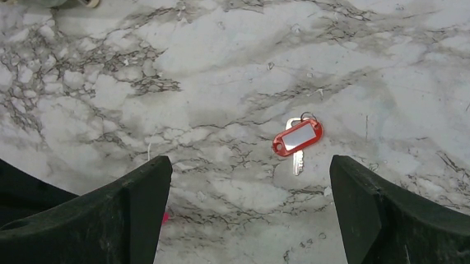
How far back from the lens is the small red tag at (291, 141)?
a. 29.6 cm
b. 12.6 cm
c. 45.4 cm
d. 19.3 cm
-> a
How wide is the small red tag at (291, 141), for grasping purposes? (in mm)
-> 22 mm
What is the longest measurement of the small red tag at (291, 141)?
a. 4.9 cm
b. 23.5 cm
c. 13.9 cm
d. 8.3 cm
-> a
